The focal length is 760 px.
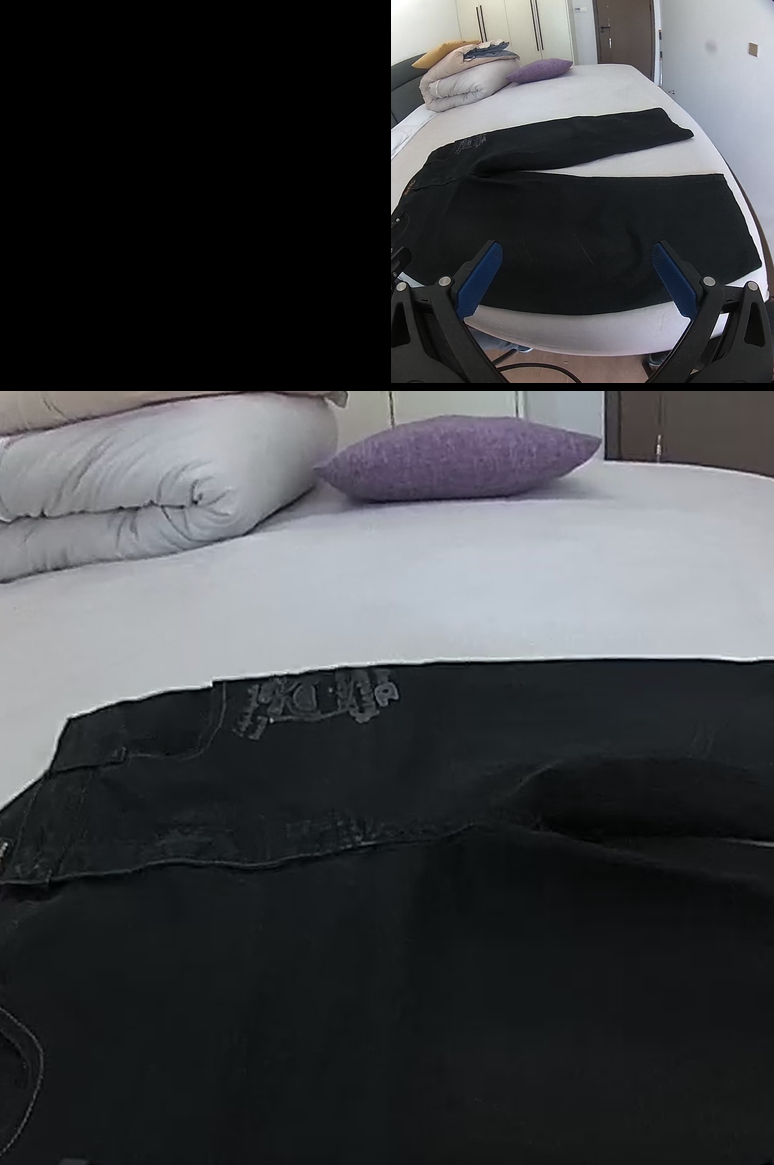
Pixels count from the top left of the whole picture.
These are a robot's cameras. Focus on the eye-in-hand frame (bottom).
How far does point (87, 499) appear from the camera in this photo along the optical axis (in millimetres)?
1064

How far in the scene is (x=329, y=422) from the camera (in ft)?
4.760

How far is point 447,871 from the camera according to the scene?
0.311 m

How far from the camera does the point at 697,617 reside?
0.625m

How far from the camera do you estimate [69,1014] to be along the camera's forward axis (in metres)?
0.267

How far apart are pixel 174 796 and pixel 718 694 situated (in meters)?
0.312

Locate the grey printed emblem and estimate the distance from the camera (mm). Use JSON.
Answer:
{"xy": [319, 703], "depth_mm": 479}

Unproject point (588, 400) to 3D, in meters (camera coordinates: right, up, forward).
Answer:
(0.796, 1.629, 2.824)

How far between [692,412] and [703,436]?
0.119m

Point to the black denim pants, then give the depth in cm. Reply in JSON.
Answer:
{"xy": [489, 1076], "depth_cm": 22.4}

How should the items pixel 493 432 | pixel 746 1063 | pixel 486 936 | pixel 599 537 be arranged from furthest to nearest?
pixel 493 432 → pixel 599 537 → pixel 486 936 → pixel 746 1063

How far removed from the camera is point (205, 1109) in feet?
0.736

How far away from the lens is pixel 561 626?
61.8 centimetres

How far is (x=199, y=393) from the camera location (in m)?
1.072

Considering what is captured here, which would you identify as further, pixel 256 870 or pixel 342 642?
pixel 342 642

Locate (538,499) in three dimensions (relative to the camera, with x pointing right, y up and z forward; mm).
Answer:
(234, 457, 1147)

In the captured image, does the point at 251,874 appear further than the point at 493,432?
No

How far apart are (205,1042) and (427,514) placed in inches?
37.87

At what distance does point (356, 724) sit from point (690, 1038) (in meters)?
0.277
